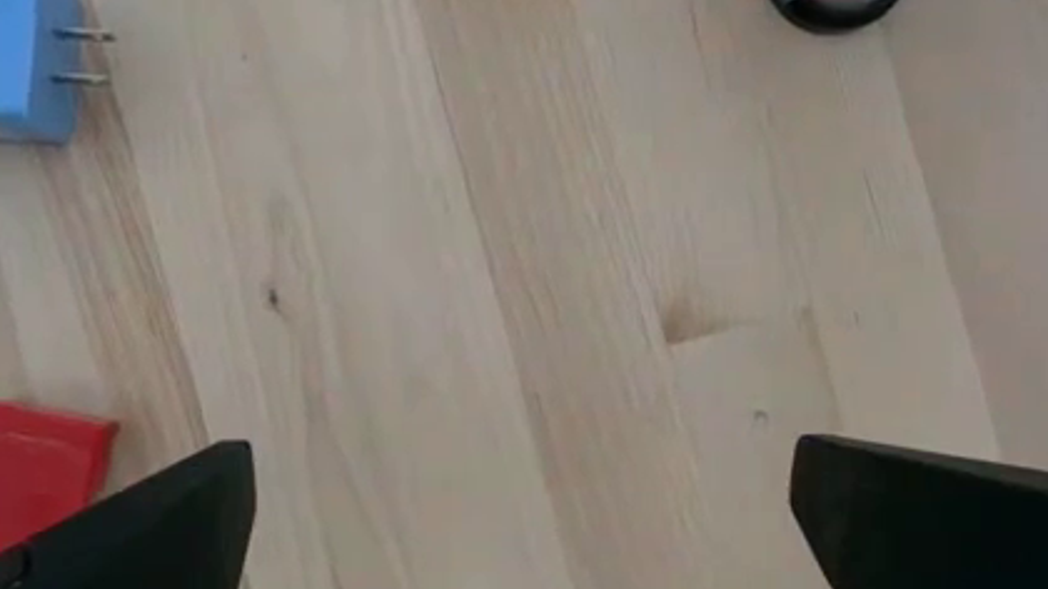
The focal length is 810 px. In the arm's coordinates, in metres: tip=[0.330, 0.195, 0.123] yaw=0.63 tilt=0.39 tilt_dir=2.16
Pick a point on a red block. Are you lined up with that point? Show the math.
Red block: pixel (43, 450)
Going straight down, the gripper lands at: (486, 416)
Gap right in the picture ≈ -0.124 m
Gap up in the picture ≈ -0.009 m
Picture right, in the arm's axes = (cos(yaw), sin(yaw)) = (cos(0.63), sin(0.63)) = (0.808, 0.589)
Picture up, in the arm's axes = (-sin(yaw), cos(yaw)) = (-0.589, 0.808)
Move = gap right × picture right + gap up × picture up = -0.124 × (0.808, 0.589) + (-0.009) × (-0.589, 0.808) = (-0.095, -0.080) m
Target = tip + move = (0.330, 0.195) + (-0.095, -0.080) = (0.235, 0.115) m
Length of the move = √((-0.095)² + (-0.080)²) = 0.124 m
Lined up (within 0.02 m)? 0.124 ≥ 0.02, so no
